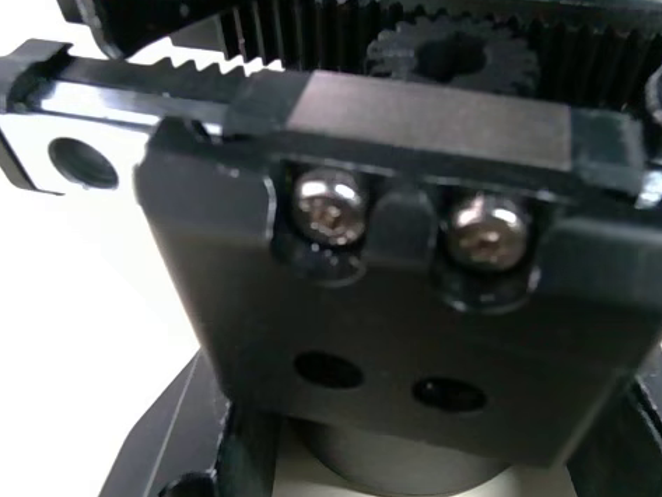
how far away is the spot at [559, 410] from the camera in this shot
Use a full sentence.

The depth at the spot at [559, 410] is 49 millimeters.

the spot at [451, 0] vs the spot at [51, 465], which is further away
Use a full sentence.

Between the spot at [51, 465] and the spot at [451, 0], the one that lies farther from the camera is the spot at [51, 465].

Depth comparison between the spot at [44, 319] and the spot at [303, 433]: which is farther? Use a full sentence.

Between the spot at [44, 319] and the spot at [303, 433], the one lying at greater depth is the spot at [44, 319].

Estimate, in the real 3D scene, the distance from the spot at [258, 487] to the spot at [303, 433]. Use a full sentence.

The straight-line distance between the spot at [258, 487] and the spot at [303, 433] is 10 millimeters.

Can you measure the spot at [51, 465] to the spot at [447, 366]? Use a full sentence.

The distance of the spot at [51, 465] from the spot at [447, 366] is about 70 millimeters.

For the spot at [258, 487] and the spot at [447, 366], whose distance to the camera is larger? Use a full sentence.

Between the spot at [258, 487] and the spot at [447, 366], the object deeper in the scene is the spot at [258, 487].

